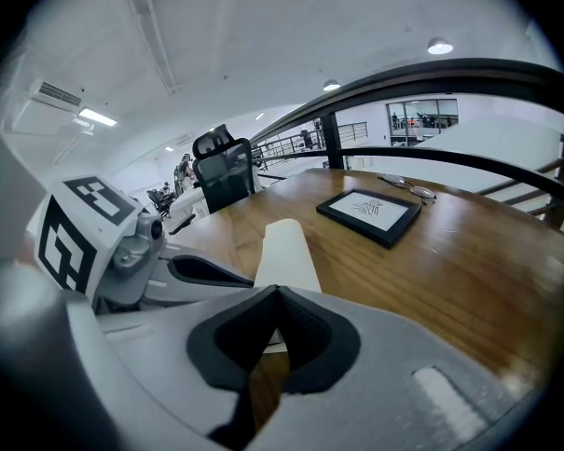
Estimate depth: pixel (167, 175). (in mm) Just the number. 3653
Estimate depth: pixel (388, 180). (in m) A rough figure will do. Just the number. 0.27
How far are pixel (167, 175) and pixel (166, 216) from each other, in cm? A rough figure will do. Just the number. 138
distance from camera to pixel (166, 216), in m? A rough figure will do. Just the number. 3.94
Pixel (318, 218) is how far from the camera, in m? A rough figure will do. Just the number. 0.26
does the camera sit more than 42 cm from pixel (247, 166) yes
